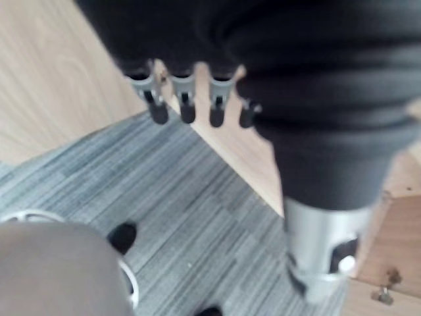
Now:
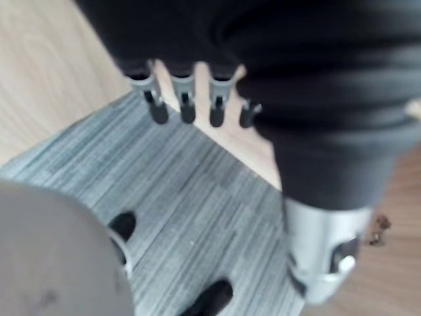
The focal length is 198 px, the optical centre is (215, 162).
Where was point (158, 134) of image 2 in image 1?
[172, 150]
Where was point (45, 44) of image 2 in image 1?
[77, 64]
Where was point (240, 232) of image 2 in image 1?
[240, 261]
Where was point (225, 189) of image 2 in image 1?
[231, 213]
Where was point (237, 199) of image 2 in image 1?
[242, 225]
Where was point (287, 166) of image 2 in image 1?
on the gripper
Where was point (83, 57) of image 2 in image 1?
[111, 76]
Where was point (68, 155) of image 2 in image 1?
[84, 161]
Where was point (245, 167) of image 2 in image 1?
[254, 193]
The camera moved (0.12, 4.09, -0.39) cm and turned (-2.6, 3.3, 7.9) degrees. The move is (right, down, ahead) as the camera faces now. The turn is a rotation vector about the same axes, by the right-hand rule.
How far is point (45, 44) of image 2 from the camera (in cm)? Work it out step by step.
Same point in image 1: (77, 64)
Lens distortion: small
Without the rotation = (77, 64) rotated by (2.6, -3.3, -7.9) degrees = (42, 70)
Parallax in y = 70 − 44 = 26 px
Pixels from centre = 70 − 162 = -92 px
Depth = (focal length × move down − pixels from centre × move ahead) ÷ parallax = (198 × 4.09 − (-92) × (-0.39)) ÷ 26 = (809.82 − 35.88) ÷ 26 = 773.94 ÷ 26 = 29.8 cm
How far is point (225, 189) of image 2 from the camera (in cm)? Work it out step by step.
Same point in image 1: (231, 213)
Lens distortion: small
Without the rotation = (231, 213) rotated by (2.6, -3.3, -7.9) degrees = (226, 202)
Parallax in y = 202 − 189 = 13 px
Pixels from centre = 202 − 162 = 40 px
Depth = (focal length × move down − pixels from centre × move ahead) ÷ parallax = (198 × 4.09 − 40 × (-0.39)) ÷ 13 = (809.82 − (-15.6)) ÷ 13 = 825.42 ÷ 13 = 63.5 cm
